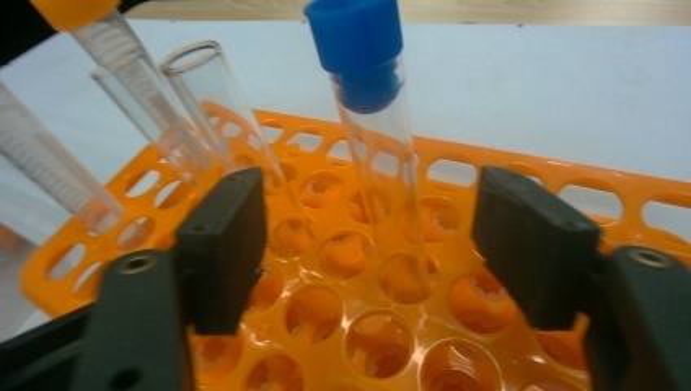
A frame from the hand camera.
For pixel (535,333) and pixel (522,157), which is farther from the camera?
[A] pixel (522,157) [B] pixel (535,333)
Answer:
A
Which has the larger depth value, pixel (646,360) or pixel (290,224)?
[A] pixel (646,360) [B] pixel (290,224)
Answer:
B
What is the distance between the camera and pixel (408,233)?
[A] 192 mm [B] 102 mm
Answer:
B
